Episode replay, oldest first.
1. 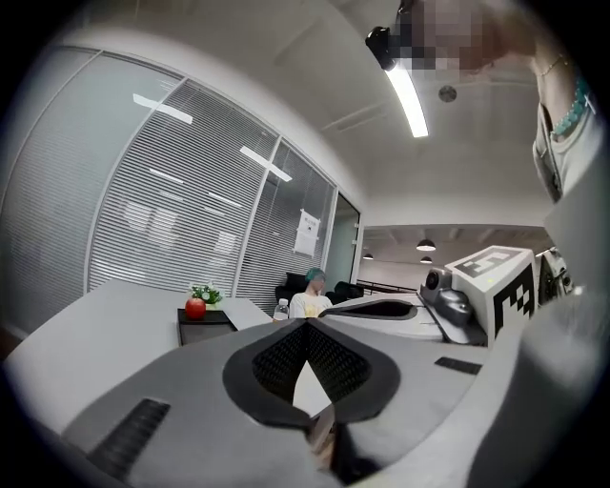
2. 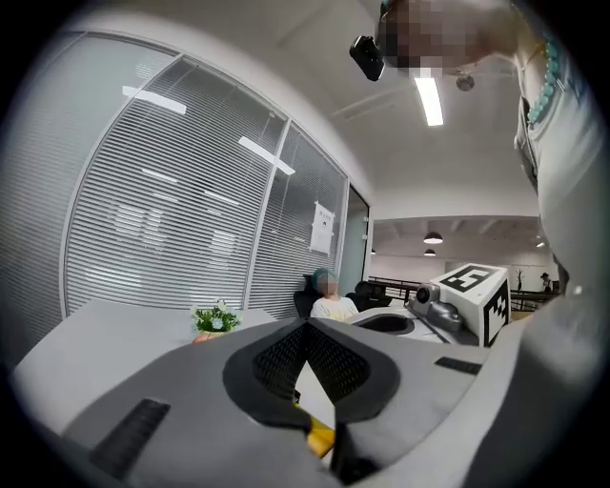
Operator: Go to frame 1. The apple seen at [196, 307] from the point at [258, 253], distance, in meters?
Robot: Estimated: 0.84 meters.
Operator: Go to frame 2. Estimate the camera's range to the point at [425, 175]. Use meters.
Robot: That's 2.08 meters.
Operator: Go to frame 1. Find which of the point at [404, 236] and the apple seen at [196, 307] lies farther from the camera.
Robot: The point at [404, 236].
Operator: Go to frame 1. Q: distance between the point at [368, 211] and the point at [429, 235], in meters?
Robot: Around 2.62 meters.
